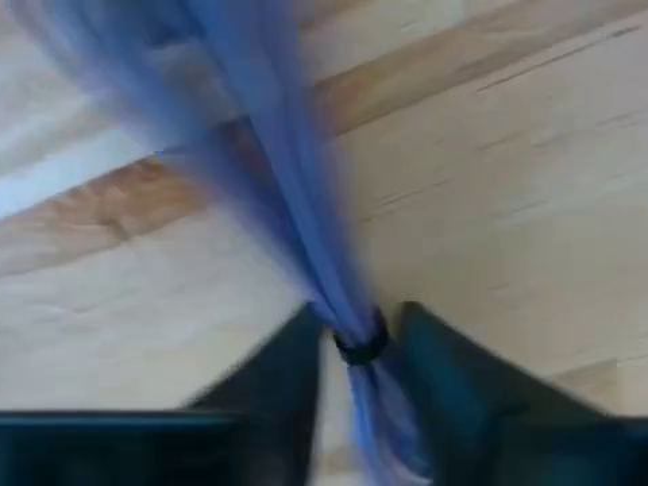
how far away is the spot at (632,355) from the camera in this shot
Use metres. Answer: I'd estimate 0.097m.
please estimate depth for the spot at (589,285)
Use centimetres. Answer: That's 8.8cm.
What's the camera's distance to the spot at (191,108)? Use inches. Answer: About 2.8in.
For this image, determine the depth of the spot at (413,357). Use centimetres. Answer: Looks like 8.4cm.
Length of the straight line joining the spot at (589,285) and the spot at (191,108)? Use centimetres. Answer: approx 8.2cm
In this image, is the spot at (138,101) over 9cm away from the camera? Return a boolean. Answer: False
